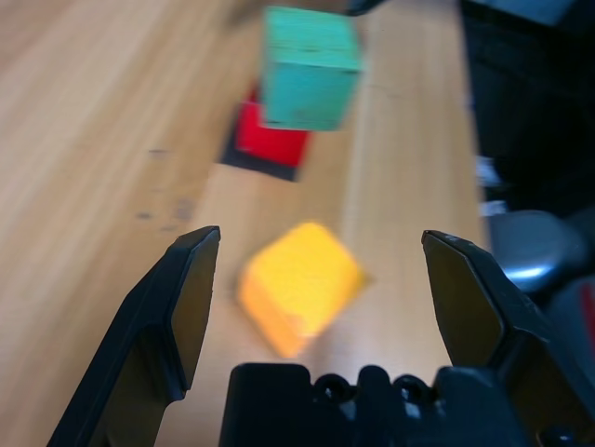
The bright yellow cube seen at (302,284) and the point at (50,386) are 105mm apart.
Along the optical axis, the point at (581,250) is offset behind the bright yellow cube seen at (302,284) by 232mm.
Seen from the camera, the point at (344,312) lies further off than the point at (524,318) by about 103mm.
